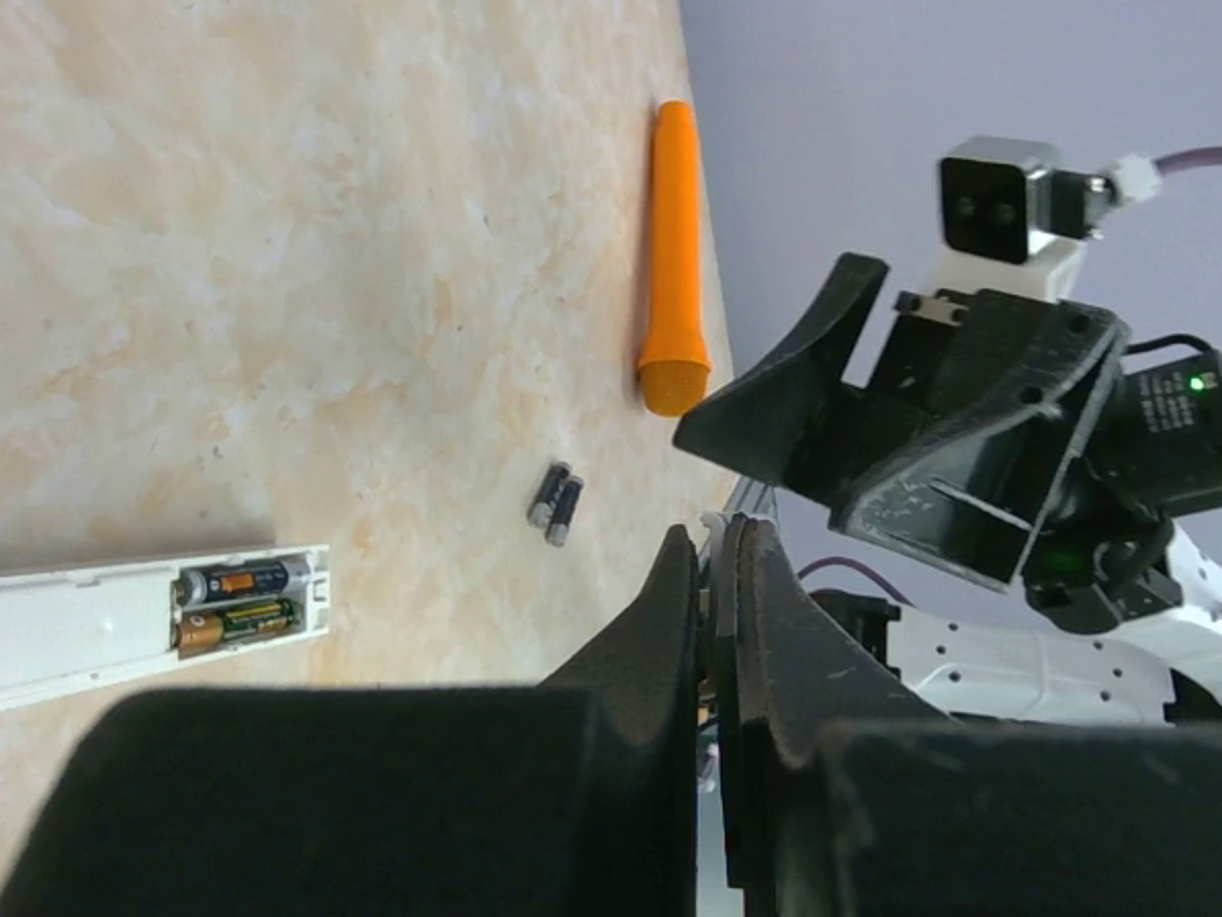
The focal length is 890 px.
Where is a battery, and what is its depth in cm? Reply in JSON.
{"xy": [244, 580], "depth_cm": 25.2}
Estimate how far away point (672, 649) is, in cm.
9.0
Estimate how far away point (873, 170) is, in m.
0.79
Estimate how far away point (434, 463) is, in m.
0.38
